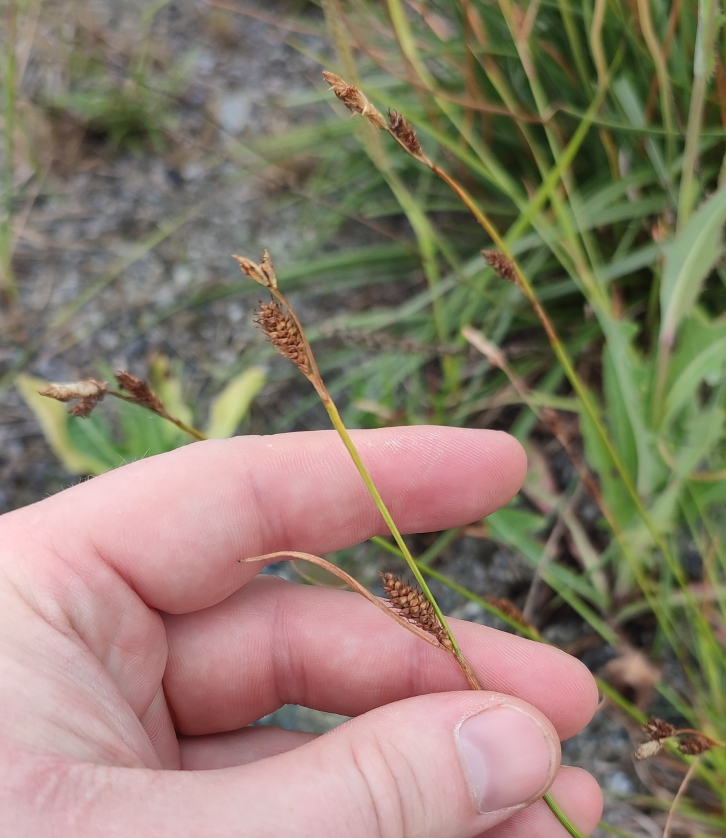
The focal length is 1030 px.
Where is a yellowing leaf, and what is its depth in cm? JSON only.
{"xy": [56, 427], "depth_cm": 32.0}
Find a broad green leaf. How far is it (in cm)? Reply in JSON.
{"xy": [630, 400], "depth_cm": 27.5}
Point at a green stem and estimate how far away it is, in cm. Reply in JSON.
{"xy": [393, 530], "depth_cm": 19.0}
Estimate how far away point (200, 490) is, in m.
0.239
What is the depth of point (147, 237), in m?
0.440
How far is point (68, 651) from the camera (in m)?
0.207
